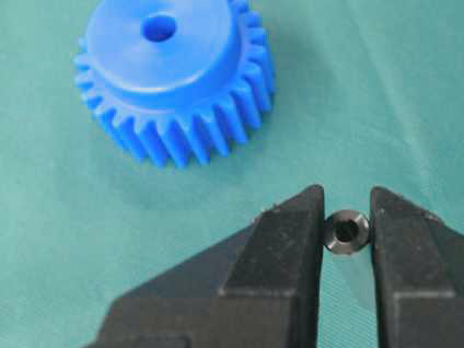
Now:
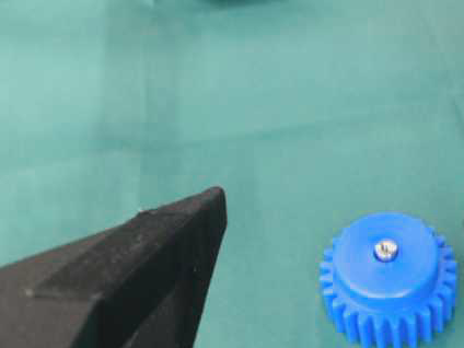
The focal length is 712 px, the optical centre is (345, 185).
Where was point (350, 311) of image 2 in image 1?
[122, 116]
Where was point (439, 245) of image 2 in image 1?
[239, 10]
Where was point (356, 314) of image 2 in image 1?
[131, 119]
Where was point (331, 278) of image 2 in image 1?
[90, 76]
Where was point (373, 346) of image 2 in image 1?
[169, 160]
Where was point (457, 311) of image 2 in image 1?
[278, 97]
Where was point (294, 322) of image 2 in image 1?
[61, 143]
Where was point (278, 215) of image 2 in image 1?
[30, 1]
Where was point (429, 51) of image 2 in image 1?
out of view
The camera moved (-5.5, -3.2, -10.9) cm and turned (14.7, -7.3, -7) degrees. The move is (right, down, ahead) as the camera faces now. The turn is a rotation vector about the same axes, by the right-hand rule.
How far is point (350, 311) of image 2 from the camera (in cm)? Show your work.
Match in image 1: (122, 116)
Lens distortion: small
Without the rotation = (122, 116) rotated by (-14.7, 7.3, 7) degrees = (217, 278)
Parallax in x = 217 − 350 = -133 px
Pixels from centre = 217 − 345 = -128 px
Depth = (focal length × move right − pixels from centre × move ahead) ÷ parallax = (712 × (-5.5) − (-128) × (-10.9)) ÷ (-133) = (-3916 − 1395.2) ÷ (-133) = -5311.2 ÷ (-133) = 39.9 cm
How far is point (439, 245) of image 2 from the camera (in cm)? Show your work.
Match in image 1: (239, 10)
Lens distortion: small
Without the rotation = (239, 10) rotated by (-14.7, 7.3, 7) degrees = (343, 191)
Parallax in x = 343 − 439 = -96 px
Pixels from centre = 343 − 345 = -2 px
Depth = (focal length × move right − pixels from centre × move ahead) ÷ parallax = (712 × (-5.5) − (-2) × (-10.9)) ÷ (-96) = (-3916 − 21.8) ÷ (-96) = -3937.8 ÷ (-96) = 41.0 cm
